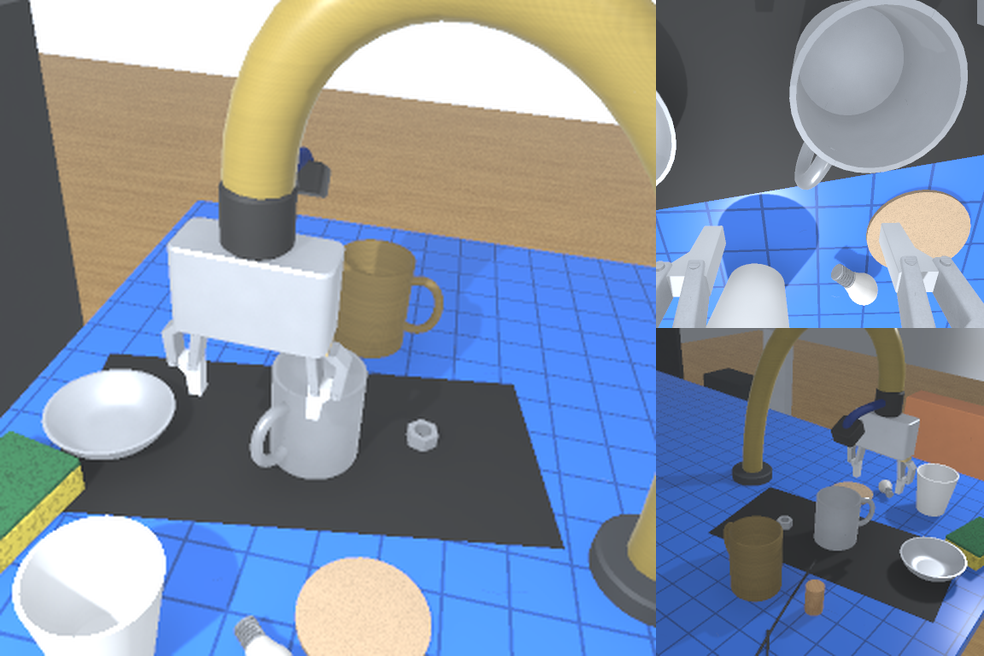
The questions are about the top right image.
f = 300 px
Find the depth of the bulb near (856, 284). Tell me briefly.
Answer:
The bulb near (856, 284) has a depth from the camera of 28.7 centimeters.
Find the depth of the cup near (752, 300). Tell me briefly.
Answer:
The cup near (752, 300) has a depth from the camera of 25.4 centimeters.
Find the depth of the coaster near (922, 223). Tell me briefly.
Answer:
The coaster near (922, 223) has a depth from the camera of 28.0 centimeters.
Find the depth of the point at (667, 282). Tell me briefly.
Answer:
The point at (667, 282) has a depth from the camera of 12.2 centimeters.
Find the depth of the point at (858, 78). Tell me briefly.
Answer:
The point at (858, 78) has a depth from the camera of 21.5 centimeters.
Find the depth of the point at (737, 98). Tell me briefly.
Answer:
The point at (737, 98) has a depth from the camera of 22.1 centimeters.
